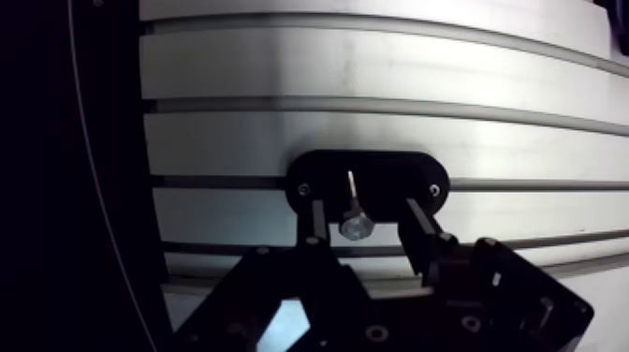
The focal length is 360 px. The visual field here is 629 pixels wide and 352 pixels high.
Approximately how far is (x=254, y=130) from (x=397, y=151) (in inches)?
3.51

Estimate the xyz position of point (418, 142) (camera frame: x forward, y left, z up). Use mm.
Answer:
(217, -74, 23)

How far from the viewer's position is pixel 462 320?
8.1 centimetres

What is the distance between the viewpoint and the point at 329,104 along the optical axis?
215 millimetres

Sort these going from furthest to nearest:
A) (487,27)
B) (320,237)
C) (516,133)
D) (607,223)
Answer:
1. (607,223)
2. (516,133)
3. (487,27)
4. (320,237)

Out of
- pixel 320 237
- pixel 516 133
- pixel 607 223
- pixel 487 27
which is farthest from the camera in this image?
pixel 607 223

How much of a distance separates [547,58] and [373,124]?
13.8 centimetres

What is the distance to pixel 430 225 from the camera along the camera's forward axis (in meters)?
0.148

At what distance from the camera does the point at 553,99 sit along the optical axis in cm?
20.5

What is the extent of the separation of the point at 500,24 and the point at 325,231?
17.4 cm

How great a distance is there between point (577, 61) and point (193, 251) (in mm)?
321

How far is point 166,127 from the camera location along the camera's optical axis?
0.214 meters

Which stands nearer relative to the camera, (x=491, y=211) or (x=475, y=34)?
(x=475, y=34)

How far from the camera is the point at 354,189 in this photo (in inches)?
7.86

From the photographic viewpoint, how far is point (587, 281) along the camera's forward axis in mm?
247

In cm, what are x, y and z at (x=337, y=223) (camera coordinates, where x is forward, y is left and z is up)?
(21.9, -2.2, -2.7)

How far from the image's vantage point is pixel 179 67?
0.659ft

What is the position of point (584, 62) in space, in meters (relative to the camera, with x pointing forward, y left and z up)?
(0.201, -0.217, 0.090)

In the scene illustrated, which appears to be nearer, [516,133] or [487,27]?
[487,27]

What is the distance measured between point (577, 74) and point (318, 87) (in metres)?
0.195

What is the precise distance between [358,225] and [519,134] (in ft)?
0.454

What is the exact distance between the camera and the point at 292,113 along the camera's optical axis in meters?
0.212

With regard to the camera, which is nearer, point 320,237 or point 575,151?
point 320,237
